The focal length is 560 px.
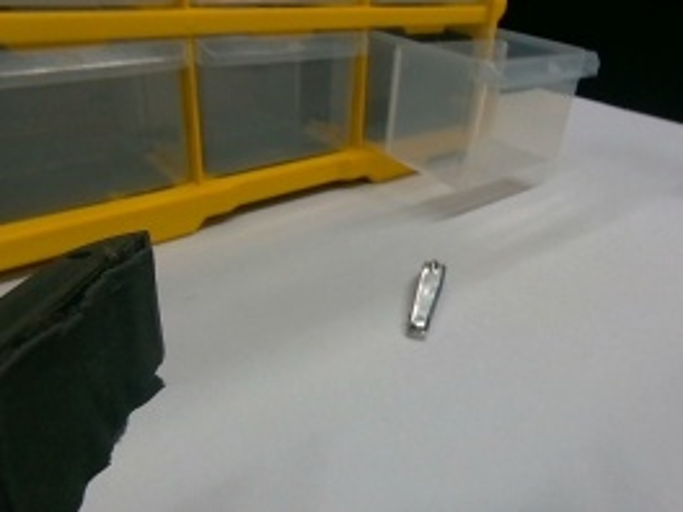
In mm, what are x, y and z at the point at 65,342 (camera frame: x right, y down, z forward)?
(-34, 11, 72)

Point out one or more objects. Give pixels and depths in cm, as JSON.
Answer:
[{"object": "drawer", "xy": [490, 96], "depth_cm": 32.0}, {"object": "clipper", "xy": [425, 298], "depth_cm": 27.0}]

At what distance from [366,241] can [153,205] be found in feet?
0.39

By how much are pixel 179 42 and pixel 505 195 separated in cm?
24.1

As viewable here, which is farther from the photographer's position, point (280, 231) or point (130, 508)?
point (280, 231)

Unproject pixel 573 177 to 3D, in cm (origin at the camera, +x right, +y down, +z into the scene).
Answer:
(18.9, -6.4, 44.3)

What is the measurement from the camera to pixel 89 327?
77mm

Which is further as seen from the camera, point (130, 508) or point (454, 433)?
point (454, 433)

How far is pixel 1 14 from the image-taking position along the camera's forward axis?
0.24 m

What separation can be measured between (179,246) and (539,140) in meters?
0.25

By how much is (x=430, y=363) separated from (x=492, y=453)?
0.05 m

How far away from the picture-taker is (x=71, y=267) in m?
0.08

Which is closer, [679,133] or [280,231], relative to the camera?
[280,231]

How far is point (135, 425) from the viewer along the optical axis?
206 mm

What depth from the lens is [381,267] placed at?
1.011 feet

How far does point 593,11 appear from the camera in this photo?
2.432 ft

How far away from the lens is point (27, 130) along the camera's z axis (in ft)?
0.88

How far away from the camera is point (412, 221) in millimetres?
359
